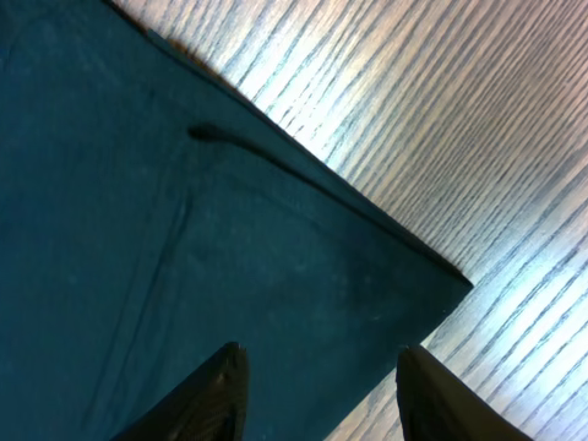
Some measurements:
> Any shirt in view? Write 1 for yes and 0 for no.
1
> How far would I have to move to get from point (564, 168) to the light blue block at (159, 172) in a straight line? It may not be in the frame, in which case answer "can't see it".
can't see it
